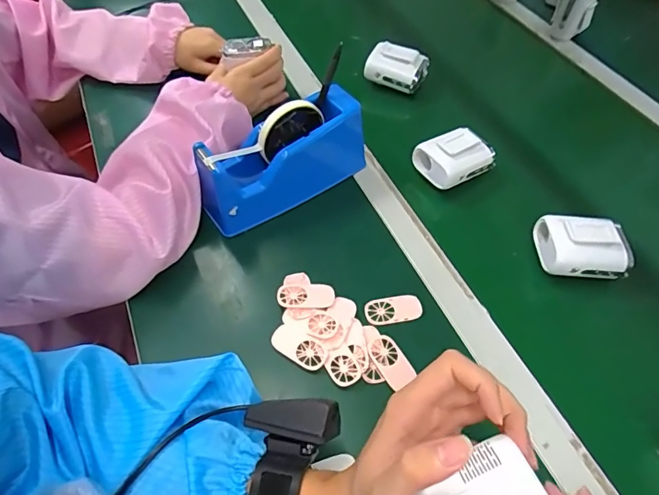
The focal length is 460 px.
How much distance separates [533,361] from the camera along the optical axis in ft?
1.842

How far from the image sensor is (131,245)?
1.498ft

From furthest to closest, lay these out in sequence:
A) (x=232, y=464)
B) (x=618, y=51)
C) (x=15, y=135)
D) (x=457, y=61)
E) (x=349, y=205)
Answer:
(x=457, y=61), (x=618, y=51), (x=15, y=135), (x=349, y=205), (x=232, y=464)

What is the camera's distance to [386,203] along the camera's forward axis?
0.567m

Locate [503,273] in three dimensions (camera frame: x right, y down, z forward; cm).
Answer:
(21.0, 3.1, 56.1)

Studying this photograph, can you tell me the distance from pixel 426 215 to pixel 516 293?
14.9 centimetres

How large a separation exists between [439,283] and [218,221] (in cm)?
25.2

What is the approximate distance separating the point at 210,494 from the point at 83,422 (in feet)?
0.354

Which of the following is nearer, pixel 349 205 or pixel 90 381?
pixel 90 381

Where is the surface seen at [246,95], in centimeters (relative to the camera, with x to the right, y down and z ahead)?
(-11.3, -20.6, 63.1)

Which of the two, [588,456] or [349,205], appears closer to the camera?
[588,456]

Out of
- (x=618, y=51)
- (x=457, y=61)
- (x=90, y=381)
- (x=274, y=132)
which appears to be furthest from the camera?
(x=457, y=61)

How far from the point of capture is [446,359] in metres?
0.293

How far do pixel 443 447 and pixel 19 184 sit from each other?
0.415 meters

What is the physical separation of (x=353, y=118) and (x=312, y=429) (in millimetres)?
359

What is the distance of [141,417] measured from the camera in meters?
0.344

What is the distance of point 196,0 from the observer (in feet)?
2.915

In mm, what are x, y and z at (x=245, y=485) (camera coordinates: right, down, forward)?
(-57, 163, 318)

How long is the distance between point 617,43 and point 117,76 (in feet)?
2.761

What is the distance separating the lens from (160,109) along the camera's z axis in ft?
1.966

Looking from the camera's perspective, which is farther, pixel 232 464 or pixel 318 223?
pixel 318 223

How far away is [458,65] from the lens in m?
1.130

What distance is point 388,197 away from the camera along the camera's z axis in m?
0.572
